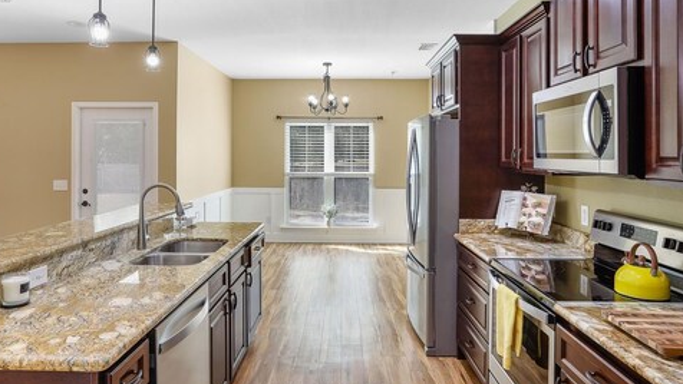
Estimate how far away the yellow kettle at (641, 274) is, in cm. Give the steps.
Endpoints: (642, 242), (642, 301)
Real span ~ 23.8 cm
Span in pixels = 301 - 242 = 59 px
Focal length ~ 450 px
Depth = focal length * real span / span in pixels = 450 * 23.8 / 59 = 181.5 cm
